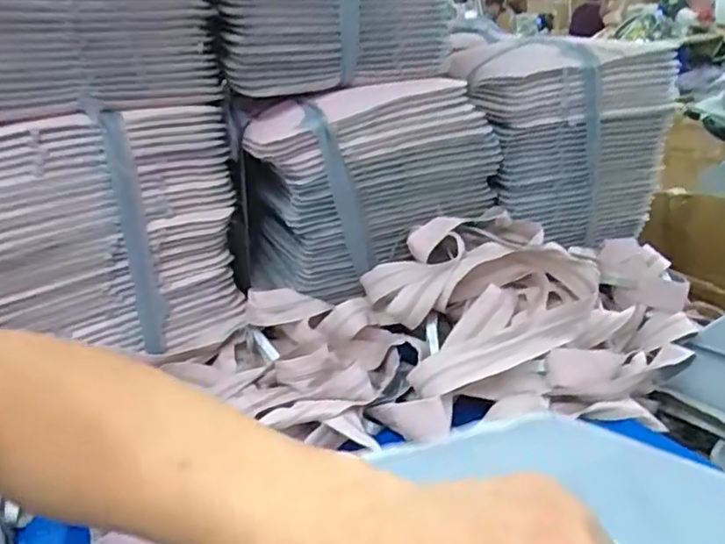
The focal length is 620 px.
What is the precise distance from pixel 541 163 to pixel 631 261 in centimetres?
18.6

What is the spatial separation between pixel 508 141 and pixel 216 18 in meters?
0.420

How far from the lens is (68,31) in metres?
0.641

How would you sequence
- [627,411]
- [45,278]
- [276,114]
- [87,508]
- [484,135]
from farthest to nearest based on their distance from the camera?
[484,135] → [276,114] → [45,278] → [627,411] → [87,508]

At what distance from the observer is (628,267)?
2.829ft

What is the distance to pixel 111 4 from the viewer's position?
0.638 m

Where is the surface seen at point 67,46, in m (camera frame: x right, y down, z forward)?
(-0.310, -0.237, 0.653)

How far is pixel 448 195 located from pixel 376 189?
111 mm

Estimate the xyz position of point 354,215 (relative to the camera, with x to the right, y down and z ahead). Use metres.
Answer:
(-0.010, -0.071, 0.782)

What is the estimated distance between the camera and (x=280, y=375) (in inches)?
25.89

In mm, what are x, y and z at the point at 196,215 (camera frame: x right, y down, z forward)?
(-194, -66, 727)

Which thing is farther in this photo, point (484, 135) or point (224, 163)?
point (484, 135)

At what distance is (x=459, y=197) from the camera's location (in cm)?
85.7

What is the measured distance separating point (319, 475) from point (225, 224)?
54.1 cm

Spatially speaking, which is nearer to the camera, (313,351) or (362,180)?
(313,351)

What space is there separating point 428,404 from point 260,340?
23.8 centimetres

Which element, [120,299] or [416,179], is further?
[416,179]

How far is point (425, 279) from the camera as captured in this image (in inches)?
29.18

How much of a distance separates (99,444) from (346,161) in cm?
55.3

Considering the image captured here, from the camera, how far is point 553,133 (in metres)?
0.892

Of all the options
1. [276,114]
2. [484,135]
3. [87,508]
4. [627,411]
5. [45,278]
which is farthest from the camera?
[484,135]

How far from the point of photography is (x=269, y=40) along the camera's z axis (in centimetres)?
73.5

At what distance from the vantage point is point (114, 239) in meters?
0.689
